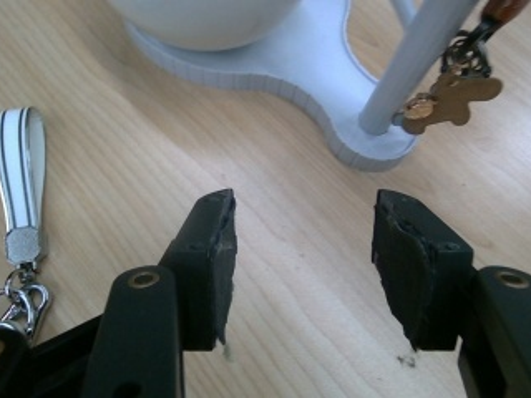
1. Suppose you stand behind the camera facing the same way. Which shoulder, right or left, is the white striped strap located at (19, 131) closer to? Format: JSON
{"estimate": "left"}
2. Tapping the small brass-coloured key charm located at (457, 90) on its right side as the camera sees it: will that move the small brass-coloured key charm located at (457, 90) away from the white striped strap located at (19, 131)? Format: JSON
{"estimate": "no"}
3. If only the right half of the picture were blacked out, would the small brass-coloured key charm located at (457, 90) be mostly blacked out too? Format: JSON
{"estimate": "yes"}
